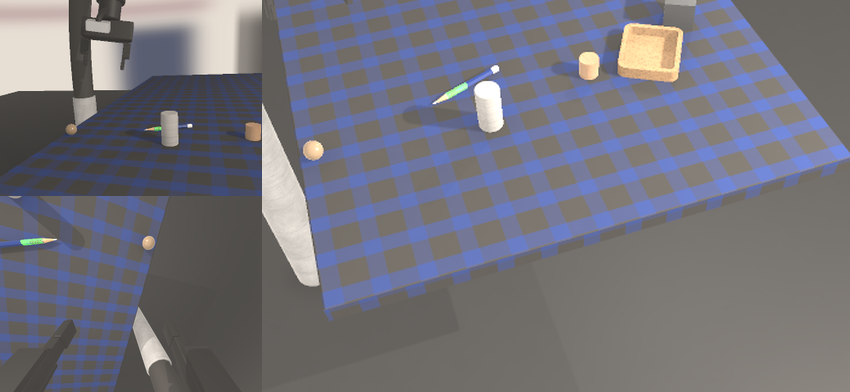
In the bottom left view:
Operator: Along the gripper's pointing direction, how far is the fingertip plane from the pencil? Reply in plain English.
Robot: Roughly 0.129 m.
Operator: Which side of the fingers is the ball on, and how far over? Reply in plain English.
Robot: It's 0.049 m to the right.
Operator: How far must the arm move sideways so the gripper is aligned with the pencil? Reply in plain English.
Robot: That's 0.175 m to the left.
